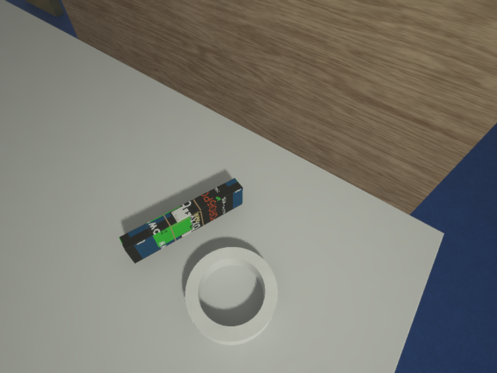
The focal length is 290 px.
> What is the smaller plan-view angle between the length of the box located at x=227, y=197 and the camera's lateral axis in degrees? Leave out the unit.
34
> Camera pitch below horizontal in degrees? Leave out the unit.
54
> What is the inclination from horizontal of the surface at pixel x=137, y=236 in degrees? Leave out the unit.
1
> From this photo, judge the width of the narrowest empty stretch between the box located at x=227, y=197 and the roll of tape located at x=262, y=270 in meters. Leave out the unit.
0.049
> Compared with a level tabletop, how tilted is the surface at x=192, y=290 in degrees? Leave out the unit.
0
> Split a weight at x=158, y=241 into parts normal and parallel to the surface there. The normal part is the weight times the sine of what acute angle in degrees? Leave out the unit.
0
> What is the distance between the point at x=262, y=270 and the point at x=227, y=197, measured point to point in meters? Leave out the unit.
0.105
